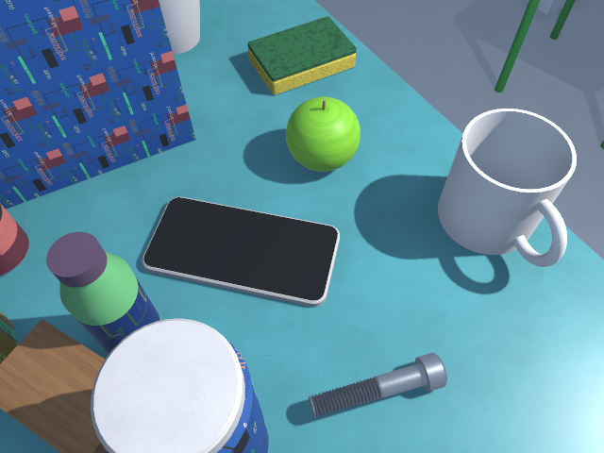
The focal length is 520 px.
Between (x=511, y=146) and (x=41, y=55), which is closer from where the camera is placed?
(x=41, y=55)

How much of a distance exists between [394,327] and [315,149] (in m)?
0.163

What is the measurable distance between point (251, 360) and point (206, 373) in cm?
15.4

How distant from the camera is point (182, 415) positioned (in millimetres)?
229

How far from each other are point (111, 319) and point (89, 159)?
7.92 inches

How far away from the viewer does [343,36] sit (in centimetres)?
55.9

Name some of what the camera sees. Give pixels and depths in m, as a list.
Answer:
- bolt (383, 385): 0.359 m
- phone (243, 250): 0.433 m
- bottle (99, 289): 0.307 m
- jar (176, 394): 0.235 m

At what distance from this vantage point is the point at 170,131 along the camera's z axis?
1.603 feet

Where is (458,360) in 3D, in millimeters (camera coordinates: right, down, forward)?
(118, 101, 388)

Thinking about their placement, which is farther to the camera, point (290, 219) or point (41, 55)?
point (290, 219)

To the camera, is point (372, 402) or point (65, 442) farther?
point (372, 402)

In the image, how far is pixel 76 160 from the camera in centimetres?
46.4

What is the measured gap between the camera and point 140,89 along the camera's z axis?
17.20 inches

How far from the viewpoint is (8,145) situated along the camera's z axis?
42.0 cm

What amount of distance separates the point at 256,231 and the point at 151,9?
19.1 centimetres

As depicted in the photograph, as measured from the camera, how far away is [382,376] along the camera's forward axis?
364mm

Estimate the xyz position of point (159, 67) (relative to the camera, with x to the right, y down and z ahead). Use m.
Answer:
(-0.118, -0.132, 0.430)

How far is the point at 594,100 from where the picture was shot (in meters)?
1.724
